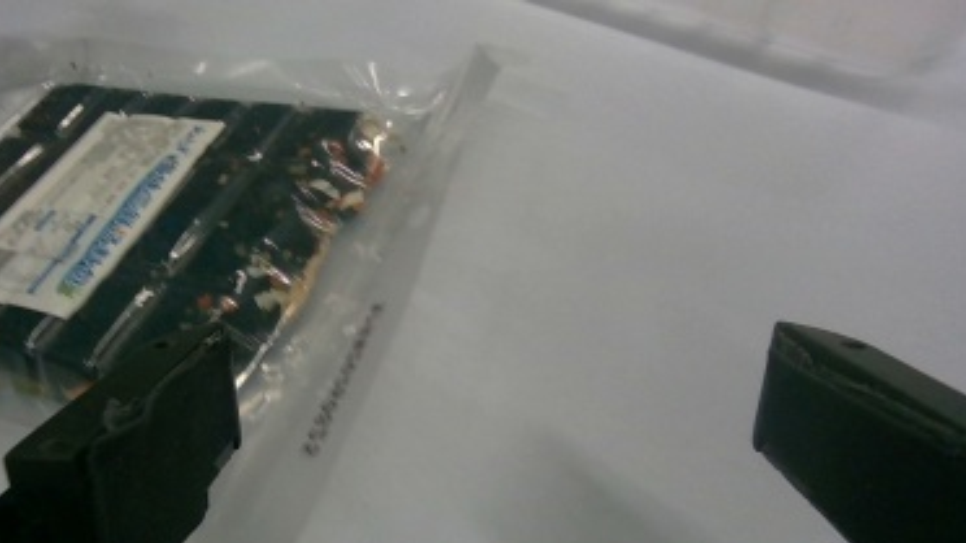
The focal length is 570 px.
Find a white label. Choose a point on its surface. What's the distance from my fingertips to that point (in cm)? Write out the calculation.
Where the fingertips would meet: pixel (490, 344), depth ≈ 11.2 cm
White label: pixel (55, 245), depth ≈ 19.0 cm
Ahead = object depth - fingertip depth = 19.0 - 11.2 = 7.8 cm
Right of the fingertips ≈ -14.1 cm
Down from the fingertips ≈ -2.9 cm
Distance = √(ahead² + right² + down²) = √(7.8² + (-14.1)² + (-2.9)²) = 16.4 cm
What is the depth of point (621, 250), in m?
0.180
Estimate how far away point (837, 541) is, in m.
0.125
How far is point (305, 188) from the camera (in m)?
0.191
